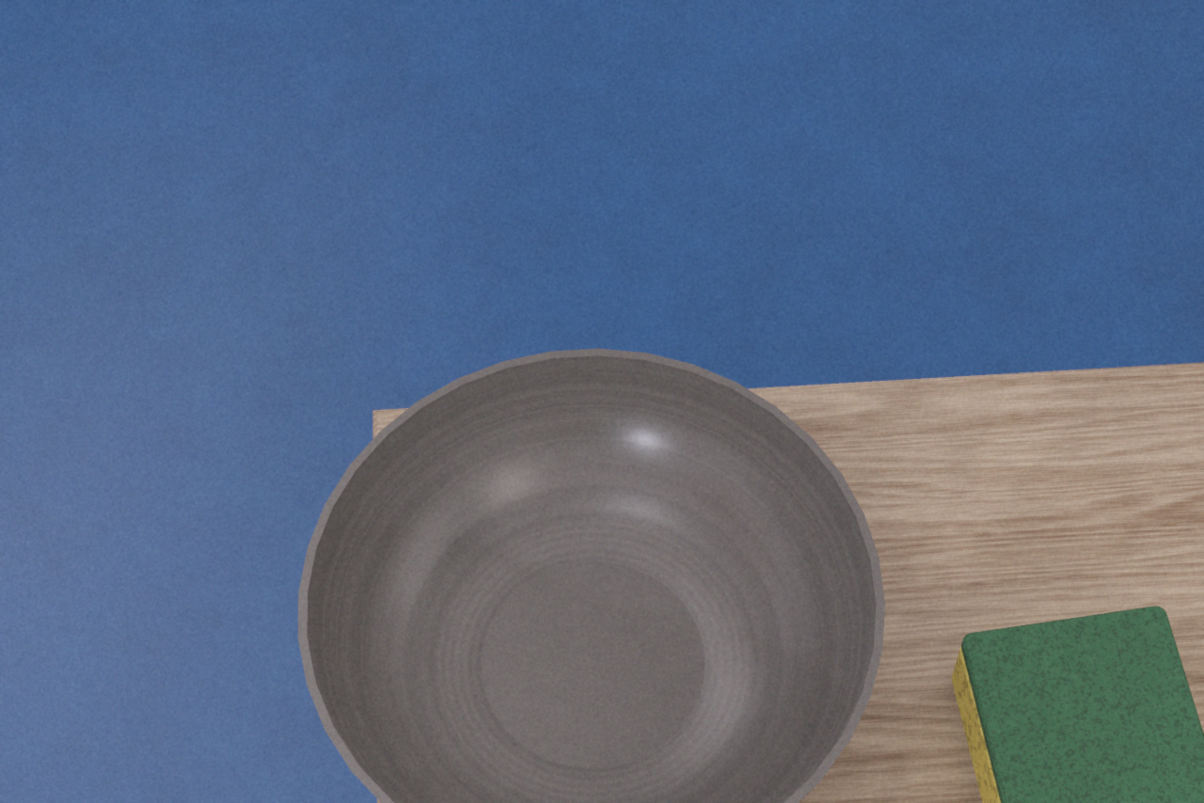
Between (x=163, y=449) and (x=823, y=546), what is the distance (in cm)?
98.8

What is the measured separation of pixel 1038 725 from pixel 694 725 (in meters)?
0.12

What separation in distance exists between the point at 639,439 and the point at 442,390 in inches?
2.98

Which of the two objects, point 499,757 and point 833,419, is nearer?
point 499,757

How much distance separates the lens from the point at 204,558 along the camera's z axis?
5.399 feet

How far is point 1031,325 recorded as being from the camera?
1738mm

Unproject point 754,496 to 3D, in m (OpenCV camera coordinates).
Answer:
(0.054, 0.034, 0.808)

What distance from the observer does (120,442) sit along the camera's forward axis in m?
1.70

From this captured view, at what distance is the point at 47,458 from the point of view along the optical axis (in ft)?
5.54

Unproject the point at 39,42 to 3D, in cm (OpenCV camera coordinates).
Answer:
(-46.7, -29.8, 188.9)

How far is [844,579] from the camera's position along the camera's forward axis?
30.65 inches

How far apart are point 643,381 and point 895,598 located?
119 millimetres

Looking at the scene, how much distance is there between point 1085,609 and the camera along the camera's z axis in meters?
0.81

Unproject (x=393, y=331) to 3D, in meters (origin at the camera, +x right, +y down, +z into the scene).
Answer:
(-0.159, -0.054, 1.742)

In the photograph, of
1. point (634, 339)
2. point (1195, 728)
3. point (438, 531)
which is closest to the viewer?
point (1195, 728)

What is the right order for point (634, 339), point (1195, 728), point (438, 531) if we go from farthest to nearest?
point (634, 339) → point (438, 531) → point (1195, 728)

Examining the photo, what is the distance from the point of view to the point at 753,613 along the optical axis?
802 mm

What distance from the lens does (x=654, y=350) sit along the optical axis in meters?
1.73

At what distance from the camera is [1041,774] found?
2.442 ft

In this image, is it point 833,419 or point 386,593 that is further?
point 833,419

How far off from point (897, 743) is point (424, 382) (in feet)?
3.18

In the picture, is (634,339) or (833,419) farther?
(634,339)

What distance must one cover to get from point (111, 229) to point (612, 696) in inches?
43.31
